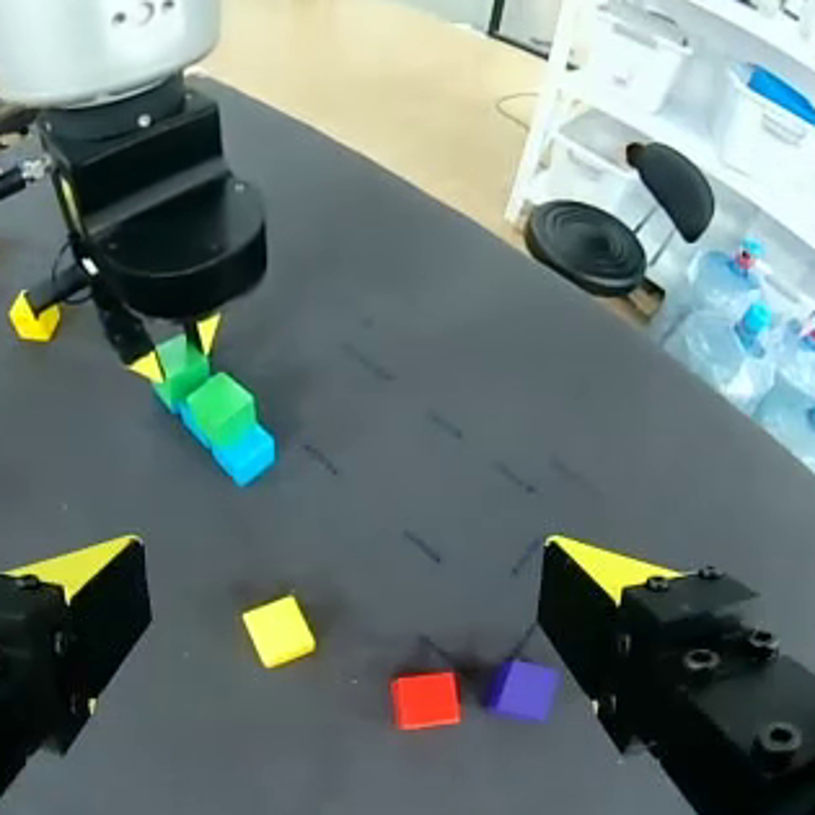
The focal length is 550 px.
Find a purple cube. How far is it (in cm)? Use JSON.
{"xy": [521, 689], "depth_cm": 24.9}
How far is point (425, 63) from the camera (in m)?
2.66
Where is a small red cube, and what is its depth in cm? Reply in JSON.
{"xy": [425, 697], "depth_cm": 24.5}
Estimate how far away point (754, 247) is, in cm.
109.4
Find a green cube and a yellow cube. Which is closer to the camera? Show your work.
Green cube: pixel (223, 410), depth ~ 31.6 cm
Yellow cube: pixel (280, 632), depth ~ 26.3 cm
Comparison: 26.3 < 31.6
Answer: yellow cube
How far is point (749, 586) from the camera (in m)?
0.32
